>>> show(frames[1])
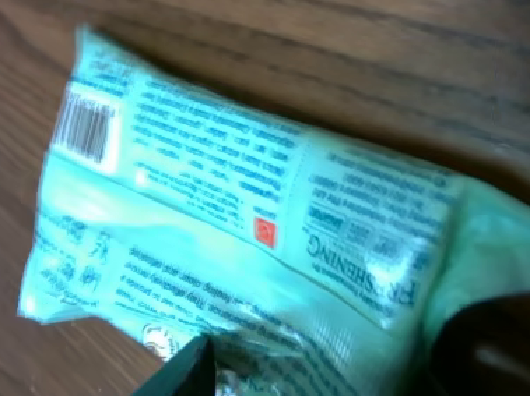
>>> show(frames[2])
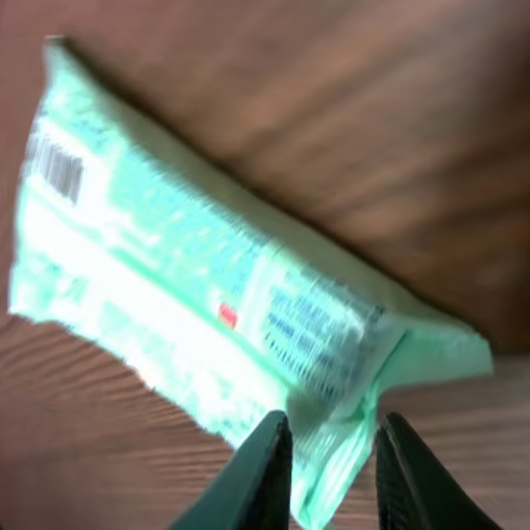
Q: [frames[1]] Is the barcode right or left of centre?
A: Left.
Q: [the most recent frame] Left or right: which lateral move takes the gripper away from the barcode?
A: Right.
